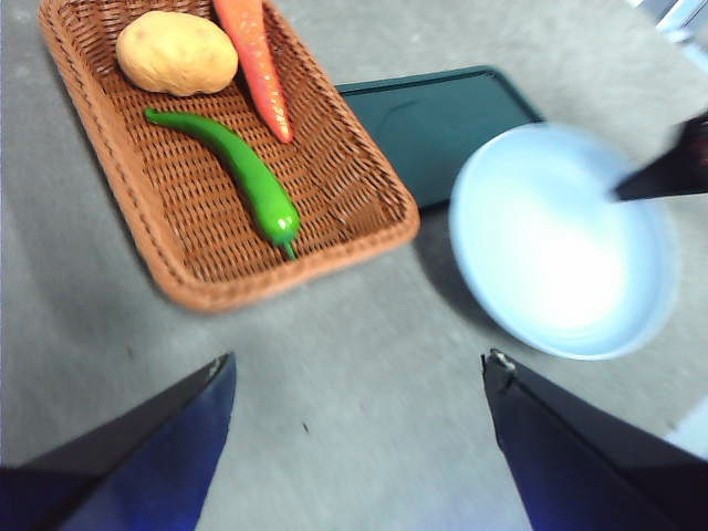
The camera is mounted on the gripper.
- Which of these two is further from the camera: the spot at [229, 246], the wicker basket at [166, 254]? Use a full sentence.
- For the spot at [229, 246] versus the wicker basket at [166, 254], the deeper object is the spot at [229, 246].
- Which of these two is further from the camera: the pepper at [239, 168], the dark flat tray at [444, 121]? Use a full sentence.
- For the pepper at [239, 168] versus the dark flat tray at [444, 121], the deeper object is the dark flat tray.
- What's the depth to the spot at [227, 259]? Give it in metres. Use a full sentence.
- The distance between the lens and the spot at [227, 259] is 0.364 m.
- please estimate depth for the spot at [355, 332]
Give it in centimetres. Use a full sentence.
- The spot at [355, 332] sits 37.9 cm from the camera.
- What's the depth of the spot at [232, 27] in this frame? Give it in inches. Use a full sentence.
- The distance between the lens and the spot at [232, 27] is 16.7 in.
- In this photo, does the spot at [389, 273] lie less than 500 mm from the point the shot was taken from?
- yep
